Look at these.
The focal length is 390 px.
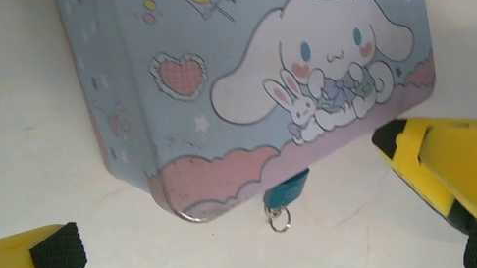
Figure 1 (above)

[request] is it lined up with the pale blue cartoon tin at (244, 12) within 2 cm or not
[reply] no
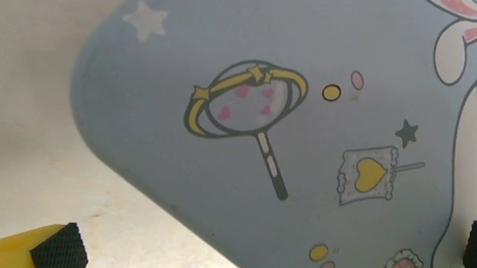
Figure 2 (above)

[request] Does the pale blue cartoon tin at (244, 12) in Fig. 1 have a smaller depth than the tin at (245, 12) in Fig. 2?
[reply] no
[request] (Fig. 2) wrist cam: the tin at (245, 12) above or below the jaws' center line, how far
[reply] up by 5.7 cm
